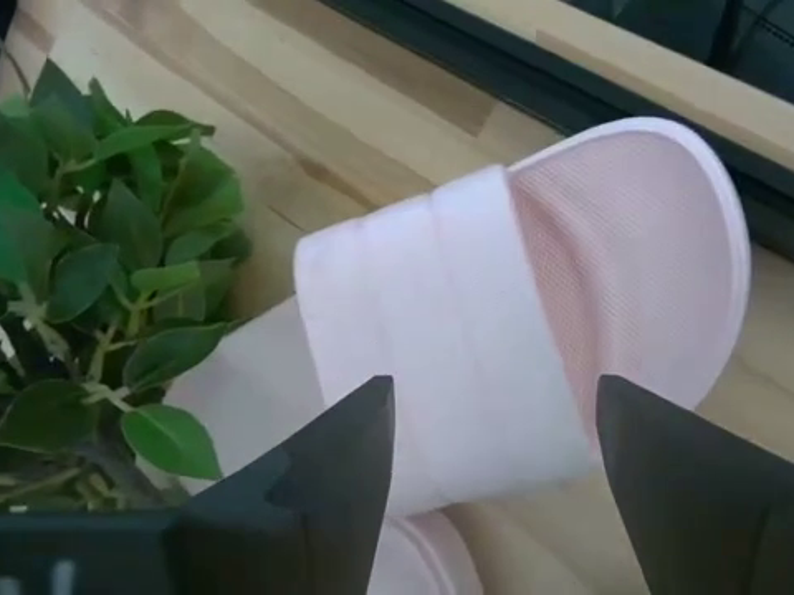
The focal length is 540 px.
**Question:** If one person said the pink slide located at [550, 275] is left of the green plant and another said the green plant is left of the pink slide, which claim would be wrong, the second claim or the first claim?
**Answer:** the first claim

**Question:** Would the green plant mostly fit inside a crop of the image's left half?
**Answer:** yes

